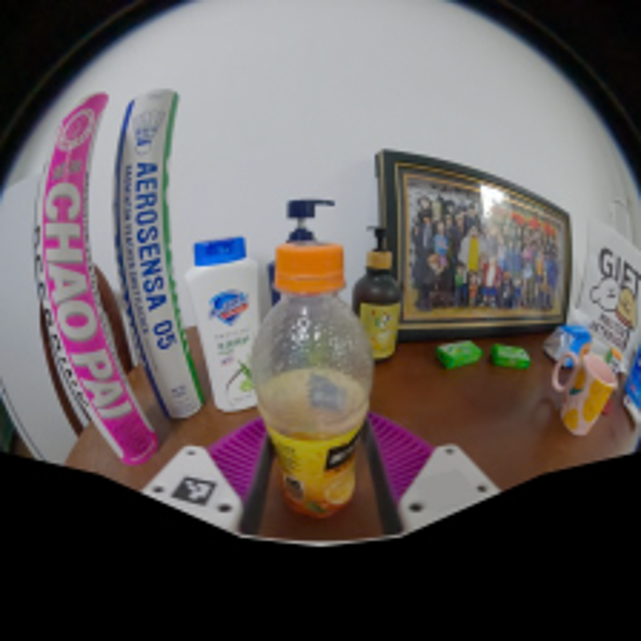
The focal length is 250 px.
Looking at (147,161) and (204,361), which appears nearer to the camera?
(147,161)

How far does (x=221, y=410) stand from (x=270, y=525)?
169mm

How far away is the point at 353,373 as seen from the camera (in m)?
0.101

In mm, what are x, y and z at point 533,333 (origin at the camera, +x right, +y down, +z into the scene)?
(533, 36, 454)

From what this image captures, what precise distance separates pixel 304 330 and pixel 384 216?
0.352 metres

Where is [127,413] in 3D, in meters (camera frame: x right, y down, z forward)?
(-0.194, 0.094, 0.176)

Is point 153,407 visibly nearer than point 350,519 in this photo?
No

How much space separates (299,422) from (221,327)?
0.179 meters

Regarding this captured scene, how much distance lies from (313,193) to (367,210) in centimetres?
10.8

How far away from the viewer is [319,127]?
1.219ft

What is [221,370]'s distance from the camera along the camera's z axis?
0.264m

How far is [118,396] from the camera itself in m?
0.167

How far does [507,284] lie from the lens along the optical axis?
43.4 centimetres

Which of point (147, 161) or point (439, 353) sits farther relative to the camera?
point (439, 353)

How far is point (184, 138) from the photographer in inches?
13.68

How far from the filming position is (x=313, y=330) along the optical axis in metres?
0.101

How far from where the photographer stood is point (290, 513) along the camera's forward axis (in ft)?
0.549
